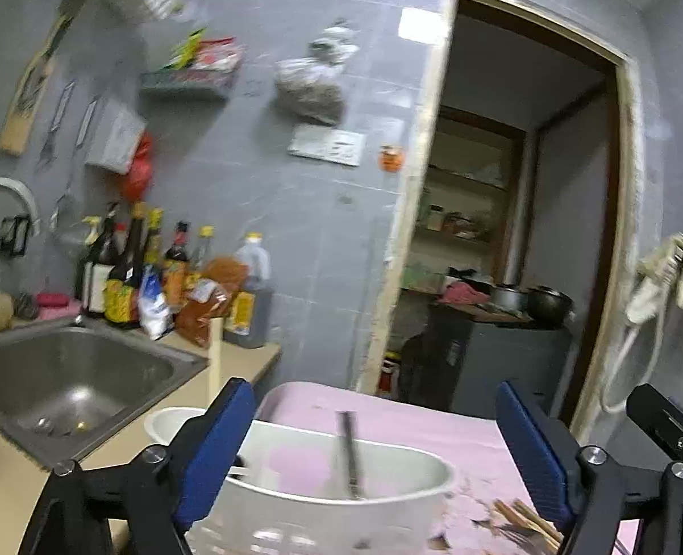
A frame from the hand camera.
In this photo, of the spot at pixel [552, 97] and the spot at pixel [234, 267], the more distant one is the spot at pixel [552, 97].
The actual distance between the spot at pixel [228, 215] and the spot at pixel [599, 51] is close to one hundred thirty-eight centimetres.
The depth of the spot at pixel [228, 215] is eighty-four centimetres.
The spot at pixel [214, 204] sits eighty-four centimetres from the camera.
